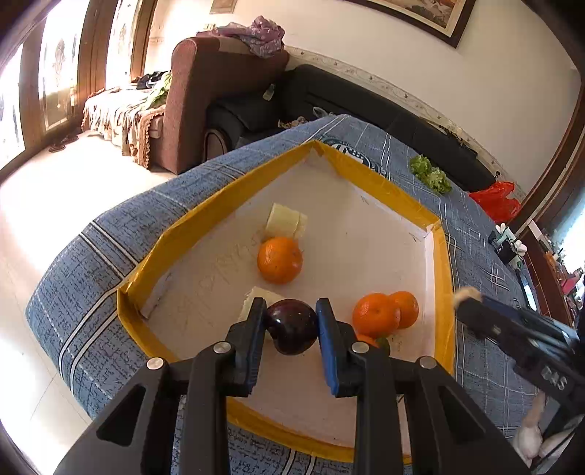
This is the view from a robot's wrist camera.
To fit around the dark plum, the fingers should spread 1.0 inches.
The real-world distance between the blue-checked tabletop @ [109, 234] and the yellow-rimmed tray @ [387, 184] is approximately 13.3 inches.
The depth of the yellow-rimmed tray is 11.7 inches.
